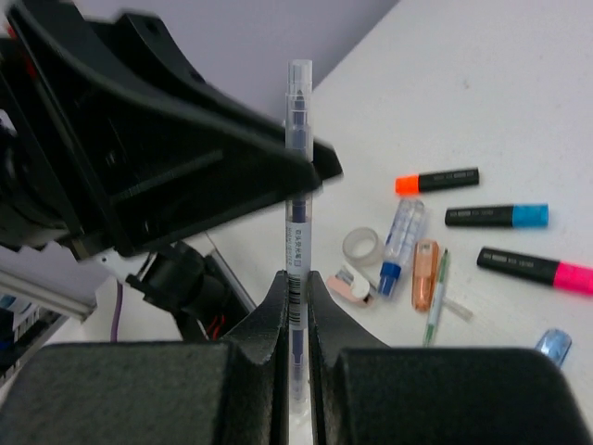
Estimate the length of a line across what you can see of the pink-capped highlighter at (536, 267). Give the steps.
Actual size: about 2.3 cm
Edge pixels: (534, 280), (539, 258)
Apparent size = sqrt((539 - 534)^2 + (280 - 258)^2) = 23 px
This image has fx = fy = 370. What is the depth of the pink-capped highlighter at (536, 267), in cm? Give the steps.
Depth = focal length * actual size / apparent size = 370 * 2.3 / 23 = 37.0 cm
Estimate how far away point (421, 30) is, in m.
0.677
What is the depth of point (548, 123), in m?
0.444
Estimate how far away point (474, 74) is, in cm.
54.9
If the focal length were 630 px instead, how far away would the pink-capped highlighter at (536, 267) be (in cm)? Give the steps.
Depth = focal length * actual size / apparent size = 630 * 2.3 / 23 = 63.0 cm
